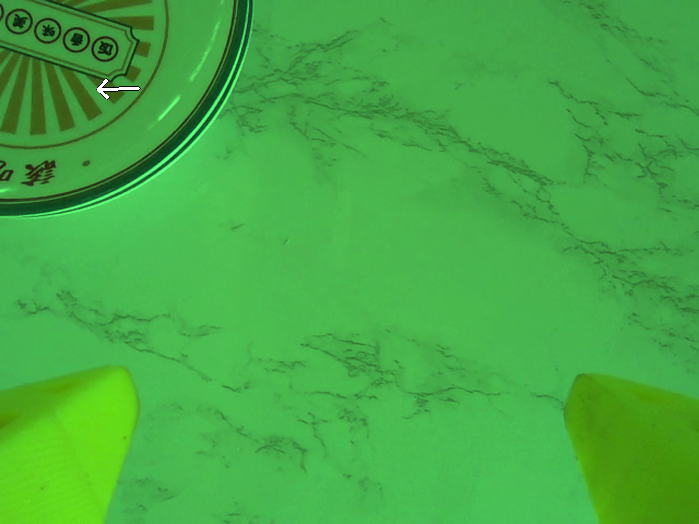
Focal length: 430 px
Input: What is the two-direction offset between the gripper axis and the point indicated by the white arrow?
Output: Slide 12.1 cm to the left and 4.5 cm up.
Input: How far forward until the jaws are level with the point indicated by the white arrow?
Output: 14.3 cm ahead.
